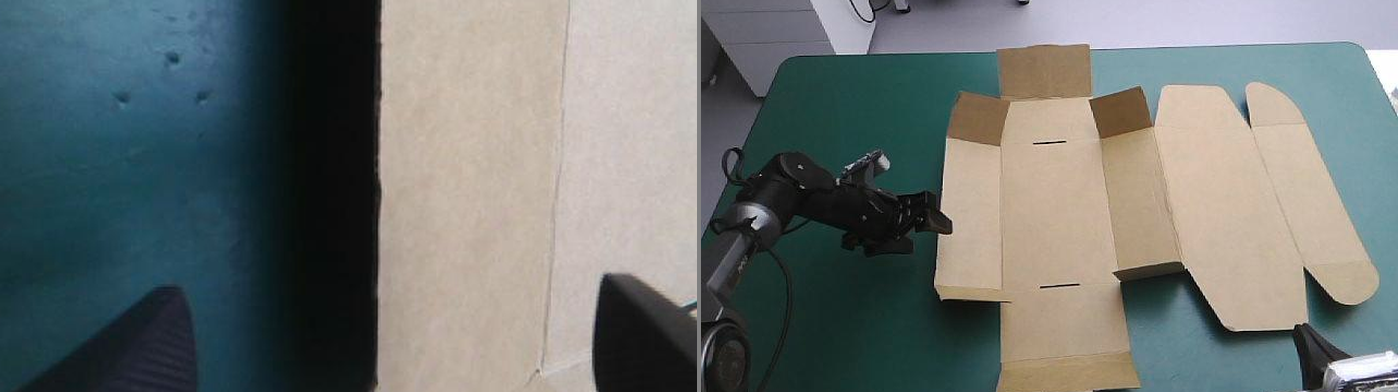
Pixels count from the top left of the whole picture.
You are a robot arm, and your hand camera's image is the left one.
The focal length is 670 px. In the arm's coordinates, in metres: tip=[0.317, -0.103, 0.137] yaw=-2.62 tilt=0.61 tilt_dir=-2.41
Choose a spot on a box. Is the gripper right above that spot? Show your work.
Box: at (665, 64)
Spot straight below the gripper: (256, 233)
Offset right in the image ≈ 0.157 m
Offset up in the image ≈ 0.029 m
Image right, in the arm's axes = (cos(yaw), sin(yaw)) = (cos(-2.62), sin(-2.62)) = (-0.867, -0.498)
Image up, in the arm's axes = (-sin(yaw), cos(yaw)) = (0.498, -0.867)
Move = offset right · image right + offset up · image up = 0.157 · (-0.867, -0.498) + 0.029 · (0.498, -0.867) = (-0.122, -0.103) m
Target = tip + move = (0.317, -0.103) + (-0.122, -0.103) = (0.195, -0.206) m
Distance to move = √((-0.122)² + (-0.103)²) = 0.160 m
Lined up (within 0.02 m)? 0.160 ≥ 0.02, so no
